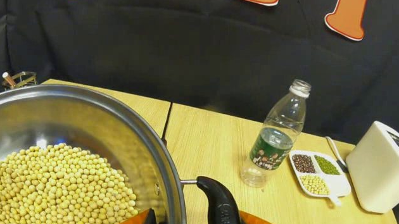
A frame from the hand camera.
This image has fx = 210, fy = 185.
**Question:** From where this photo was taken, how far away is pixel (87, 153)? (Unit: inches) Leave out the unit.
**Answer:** 8.3

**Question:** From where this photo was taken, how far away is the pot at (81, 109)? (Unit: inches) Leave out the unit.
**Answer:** 7.5

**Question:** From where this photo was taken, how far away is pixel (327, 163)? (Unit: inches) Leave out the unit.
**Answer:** 17.6

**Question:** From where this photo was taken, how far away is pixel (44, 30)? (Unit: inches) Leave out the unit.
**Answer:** 21.1

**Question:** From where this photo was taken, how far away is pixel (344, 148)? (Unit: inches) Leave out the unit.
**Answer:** 21.8

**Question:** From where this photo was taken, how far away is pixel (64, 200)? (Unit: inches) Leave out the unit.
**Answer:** 6.0

